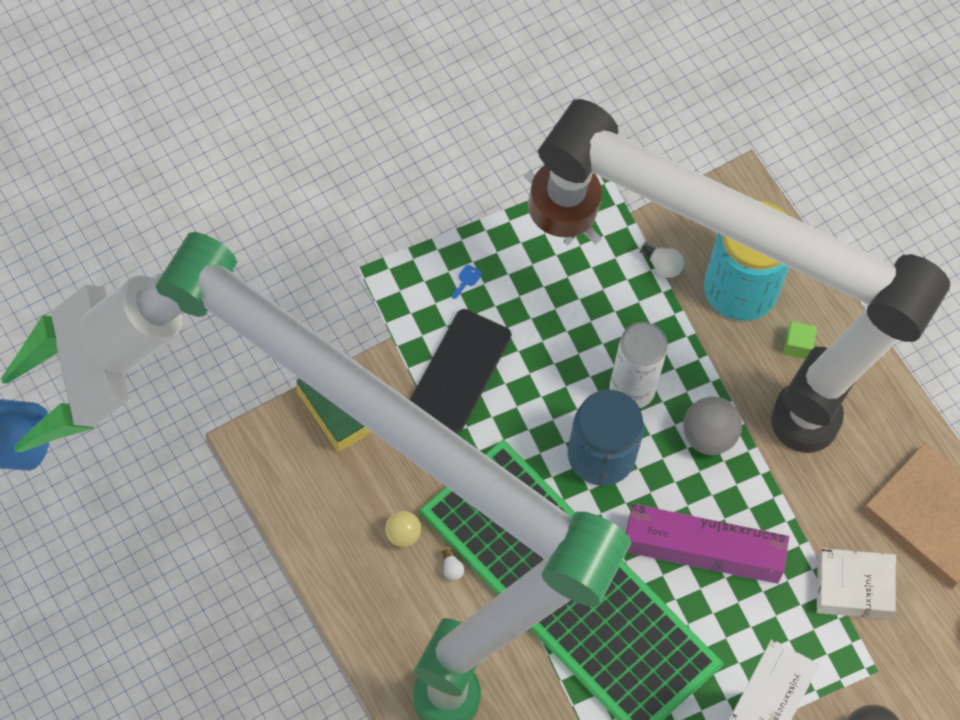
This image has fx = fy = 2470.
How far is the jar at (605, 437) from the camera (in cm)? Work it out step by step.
Real size: about 7.6 cm
Edges: (572, 429), (639, 446)
Apparent size = sqrt((639 - 572)^2 + (446 - 429)^2) = 69 px
Distance = focal length * real size / apparent size = 2470 * 7.6 / 69 = 272.1 cm
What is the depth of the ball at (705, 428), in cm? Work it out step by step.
Real size: about 6.6 cm
Edges: (686, 438), (738, 412)
Apparent size = sqrt((738 - 686)^2 + (438 - 412)^2) = 58 px
Distance = focal length * real size / apparent size = 2470 * 6.6 / 58 = 281.1 cm
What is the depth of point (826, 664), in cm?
274.3
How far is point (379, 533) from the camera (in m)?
2.78
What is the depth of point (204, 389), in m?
3.55
